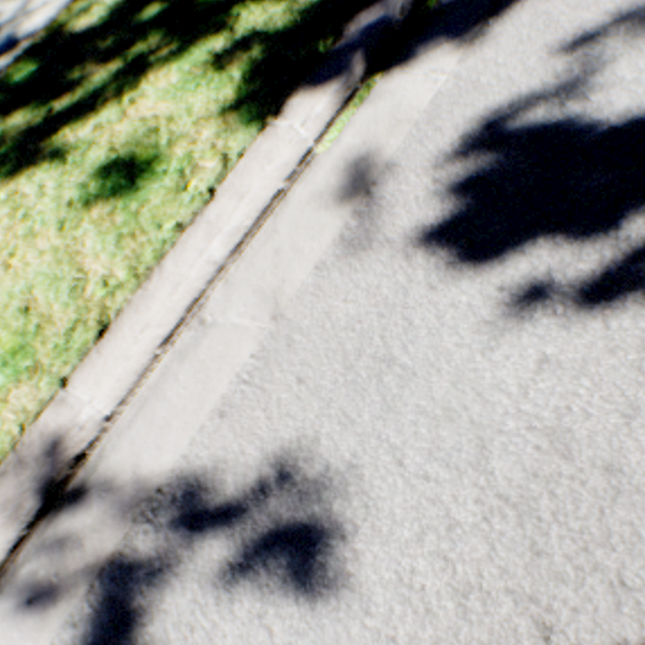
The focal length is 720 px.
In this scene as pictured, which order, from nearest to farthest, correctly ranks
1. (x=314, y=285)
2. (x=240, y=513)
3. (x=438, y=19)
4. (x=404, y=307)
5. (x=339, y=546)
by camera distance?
(x=339, y=546)
(x=240, y=513)
(x=404, y=307)
(x=314, y=285)
(x=438, y=19)

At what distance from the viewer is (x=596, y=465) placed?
1.81 meters

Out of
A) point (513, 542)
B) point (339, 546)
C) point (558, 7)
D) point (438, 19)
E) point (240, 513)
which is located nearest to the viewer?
point (513, 542)

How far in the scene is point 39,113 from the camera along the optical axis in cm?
382

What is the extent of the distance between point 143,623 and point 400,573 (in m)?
0.79

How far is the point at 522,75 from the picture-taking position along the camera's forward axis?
2.84m

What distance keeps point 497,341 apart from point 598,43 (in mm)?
1346

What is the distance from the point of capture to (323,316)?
250cm

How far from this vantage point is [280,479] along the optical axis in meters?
2.18

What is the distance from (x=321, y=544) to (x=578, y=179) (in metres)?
1.46

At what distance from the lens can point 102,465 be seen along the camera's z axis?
8.19ft

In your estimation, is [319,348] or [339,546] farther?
[319,348]

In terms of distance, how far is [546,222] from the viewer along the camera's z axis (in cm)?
237

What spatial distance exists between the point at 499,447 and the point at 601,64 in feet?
5.18

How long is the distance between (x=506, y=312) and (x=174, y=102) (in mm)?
1932

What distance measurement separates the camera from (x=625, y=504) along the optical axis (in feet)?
5.65

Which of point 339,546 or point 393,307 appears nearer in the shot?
point 339,546

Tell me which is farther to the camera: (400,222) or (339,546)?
(400,222)

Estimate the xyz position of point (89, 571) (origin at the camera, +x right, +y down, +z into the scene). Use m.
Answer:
(-0.72, 0.79, 2.25)

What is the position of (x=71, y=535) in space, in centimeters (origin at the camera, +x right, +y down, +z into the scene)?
(-81, 71, 237)

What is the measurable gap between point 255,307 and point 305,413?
0.53m

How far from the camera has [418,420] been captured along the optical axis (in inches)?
83.0

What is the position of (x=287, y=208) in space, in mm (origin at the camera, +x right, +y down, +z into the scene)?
(-120, -420, 2912)
